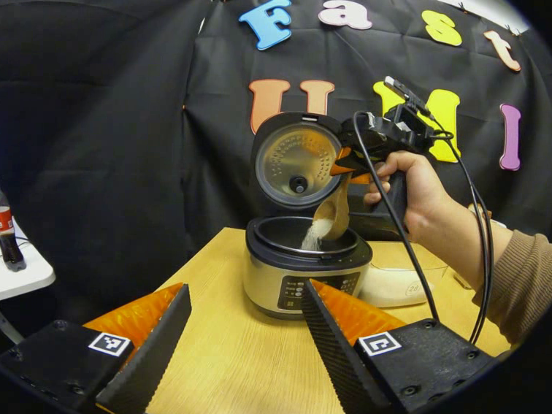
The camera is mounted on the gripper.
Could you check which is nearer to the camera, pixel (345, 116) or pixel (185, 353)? pixel (185, 353)
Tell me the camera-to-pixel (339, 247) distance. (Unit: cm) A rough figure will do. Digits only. 34
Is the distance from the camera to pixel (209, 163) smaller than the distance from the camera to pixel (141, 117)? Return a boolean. False
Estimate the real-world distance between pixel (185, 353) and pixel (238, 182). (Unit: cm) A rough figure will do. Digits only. 66
